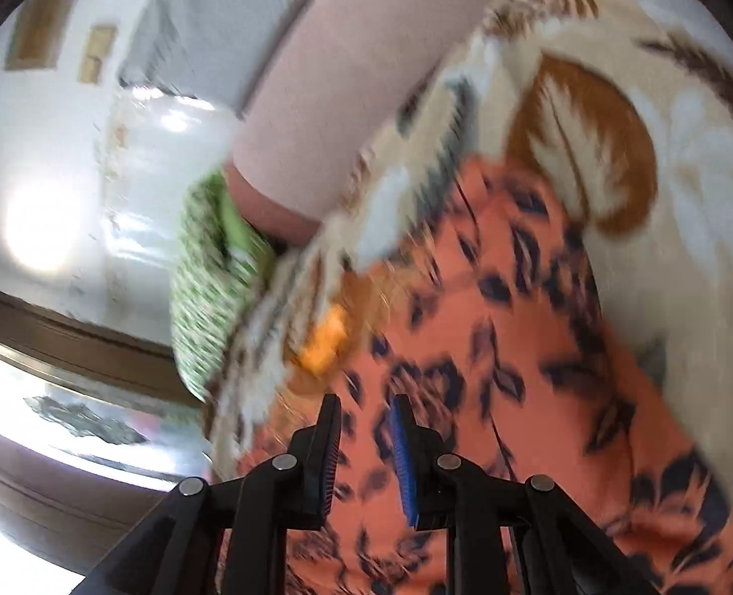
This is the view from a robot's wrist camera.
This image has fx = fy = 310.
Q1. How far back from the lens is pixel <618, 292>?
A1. 9.9 centimeters, roughly.

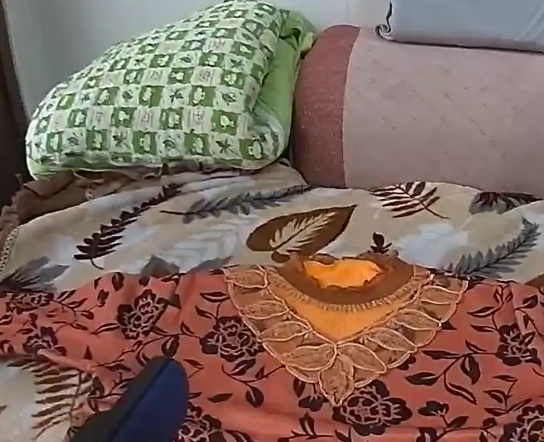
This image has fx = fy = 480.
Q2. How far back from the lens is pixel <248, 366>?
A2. 47.8 centimeters, roughly.

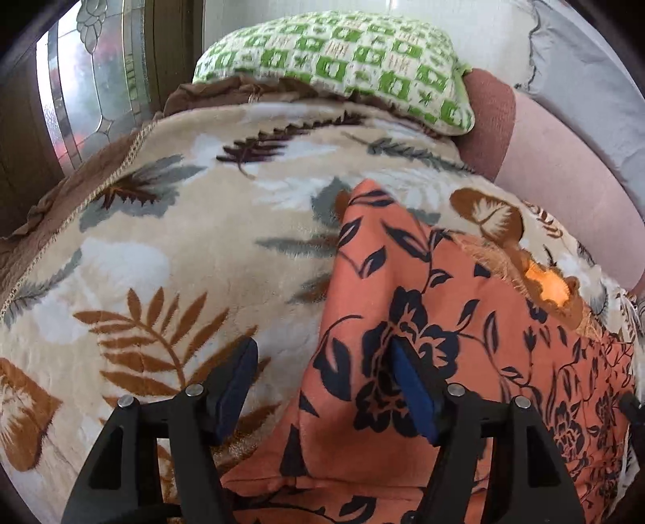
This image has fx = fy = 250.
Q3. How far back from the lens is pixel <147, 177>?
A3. 20.3 centimeters, roughly.

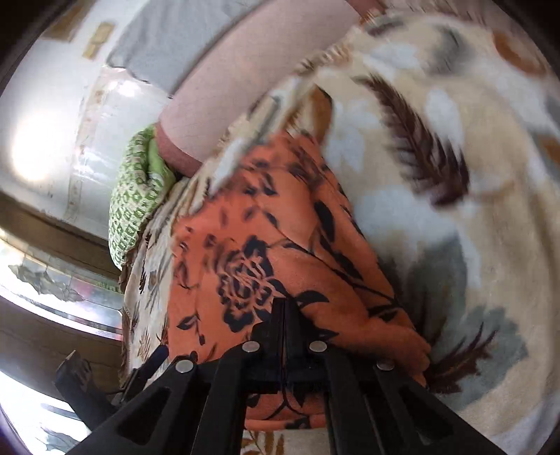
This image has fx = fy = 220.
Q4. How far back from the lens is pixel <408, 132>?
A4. 12.8 centimeters, roughly.

